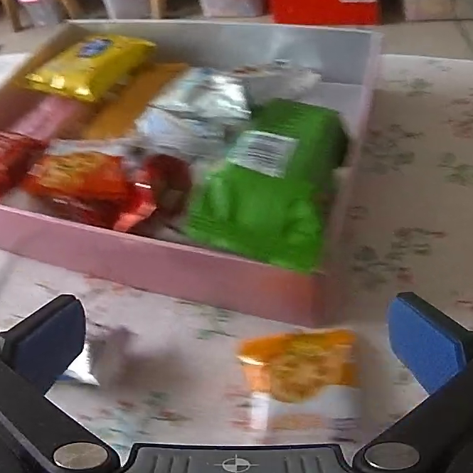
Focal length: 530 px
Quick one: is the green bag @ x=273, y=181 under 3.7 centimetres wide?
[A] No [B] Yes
[A] No
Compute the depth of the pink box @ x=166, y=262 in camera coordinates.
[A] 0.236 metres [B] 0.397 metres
[A] 0.236 metres
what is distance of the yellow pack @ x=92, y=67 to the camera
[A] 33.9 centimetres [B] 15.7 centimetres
[A] 33.9 centimetres
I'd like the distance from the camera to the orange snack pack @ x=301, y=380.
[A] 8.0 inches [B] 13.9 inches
[A] 8.0 inches
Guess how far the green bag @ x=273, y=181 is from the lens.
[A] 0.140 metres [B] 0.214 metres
[B] 0.214 metres
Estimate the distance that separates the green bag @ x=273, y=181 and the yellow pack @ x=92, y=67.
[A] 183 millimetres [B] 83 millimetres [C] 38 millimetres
[A] 183 millimetres
